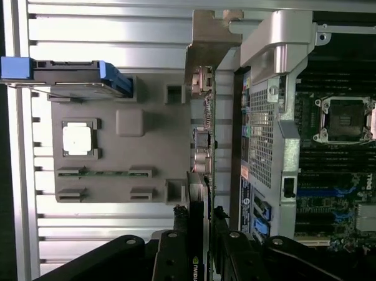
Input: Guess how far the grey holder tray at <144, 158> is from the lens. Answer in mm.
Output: 395
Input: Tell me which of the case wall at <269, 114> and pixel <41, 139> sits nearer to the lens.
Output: case wall at <269, 114>
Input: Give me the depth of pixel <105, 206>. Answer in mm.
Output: 403
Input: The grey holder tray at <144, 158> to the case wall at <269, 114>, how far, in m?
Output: 0.211
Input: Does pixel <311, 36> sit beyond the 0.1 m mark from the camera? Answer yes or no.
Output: Yes.
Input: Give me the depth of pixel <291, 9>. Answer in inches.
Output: 15.4
